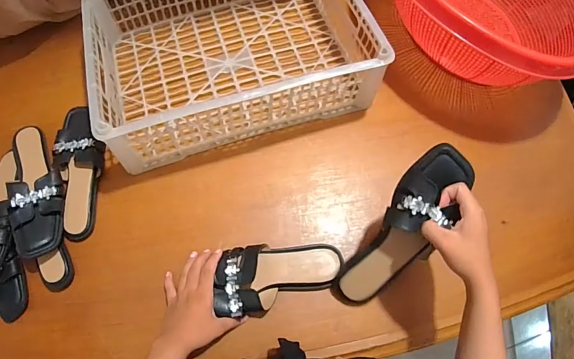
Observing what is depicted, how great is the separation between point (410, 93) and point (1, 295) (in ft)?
2.62

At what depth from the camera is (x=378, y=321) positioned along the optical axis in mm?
552

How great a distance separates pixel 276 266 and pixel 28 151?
1.513 feet

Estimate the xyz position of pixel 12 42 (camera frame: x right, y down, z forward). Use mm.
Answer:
(-616, -319, 707)

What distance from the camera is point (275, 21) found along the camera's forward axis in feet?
2.37

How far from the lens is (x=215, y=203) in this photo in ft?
1.98

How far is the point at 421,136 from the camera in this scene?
2.178 feet

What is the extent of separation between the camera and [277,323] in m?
0.55

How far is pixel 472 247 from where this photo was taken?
0.41 meters

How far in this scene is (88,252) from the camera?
0.56 m

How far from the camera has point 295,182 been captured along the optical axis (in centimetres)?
62.3

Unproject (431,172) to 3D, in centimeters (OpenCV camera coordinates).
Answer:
(17.4, -0.9, 45.6)

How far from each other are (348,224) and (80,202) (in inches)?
16.67

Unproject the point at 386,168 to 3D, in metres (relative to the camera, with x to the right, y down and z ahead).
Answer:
(0.163, -0.018, 0.636)

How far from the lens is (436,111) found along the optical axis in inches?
26.75
